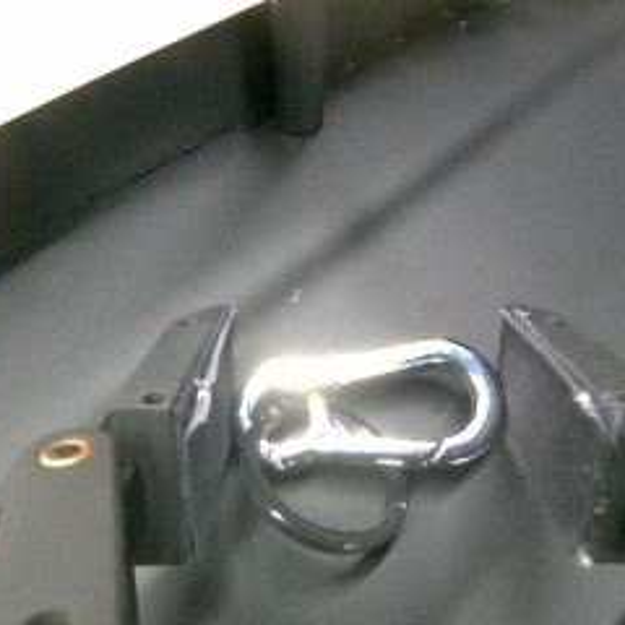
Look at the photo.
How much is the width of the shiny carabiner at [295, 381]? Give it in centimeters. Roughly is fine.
2 centimeters
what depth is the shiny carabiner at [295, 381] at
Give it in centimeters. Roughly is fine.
10 centimeters
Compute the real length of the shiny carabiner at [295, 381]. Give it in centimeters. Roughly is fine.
4 centimeters
